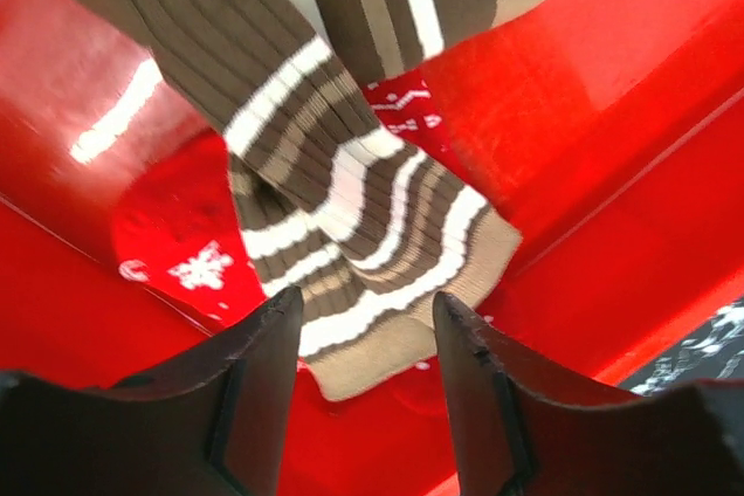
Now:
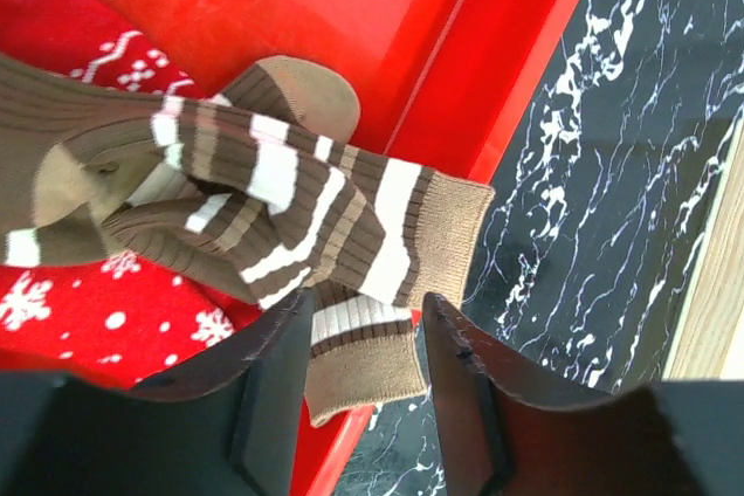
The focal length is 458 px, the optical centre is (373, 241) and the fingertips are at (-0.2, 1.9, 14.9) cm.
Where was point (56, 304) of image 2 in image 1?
[229, 279]
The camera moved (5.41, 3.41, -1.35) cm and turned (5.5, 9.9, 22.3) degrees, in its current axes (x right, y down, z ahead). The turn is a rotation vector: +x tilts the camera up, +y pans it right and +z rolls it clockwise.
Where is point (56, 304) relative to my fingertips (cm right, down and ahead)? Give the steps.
In image 1: (229, 279)
Lens distortion: small
Without the rotation = (229, 279) rotated by (-5.5, -9.9, -22.3) degrees = (172, 400)
Disparity in x = 172 − 56 = 116 px
Pixels from centre = 172 − 373 = -201 px
Depth = (focal length × move right − pixels from centre × move ahead) / disparity = (458 × 5.41 − (-201) × (-1.35)) / 116 = (2477.78 − 271.35) / 116 = 2206.43 / 116 = 19.0 cm
Right of the camera ≈ -13.3 cm
Down from the camera ≈ 2.7 cm
From the fingertips = (right, down, depth) − fingertips = (-13.3, 2.7, 19.0) − (-0.2, 1.9, 14.9) = (-13.1, 0.8, 4.1) cm
Between the fingers? no
